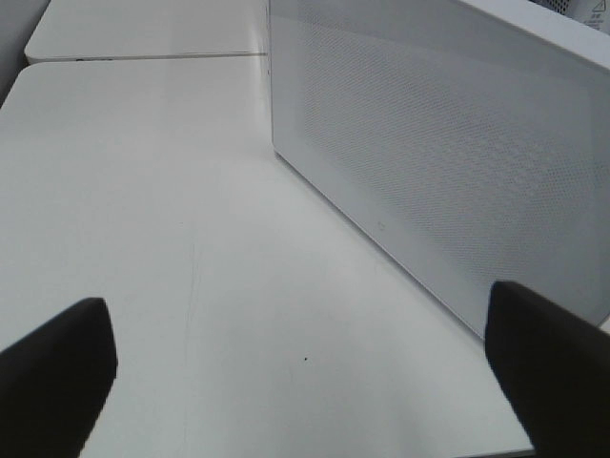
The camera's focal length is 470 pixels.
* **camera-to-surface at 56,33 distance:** 73 centimetres
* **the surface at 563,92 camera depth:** 24 centimetres
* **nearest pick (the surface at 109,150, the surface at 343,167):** the surface at 343,167
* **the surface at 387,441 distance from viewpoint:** 34 centimetres
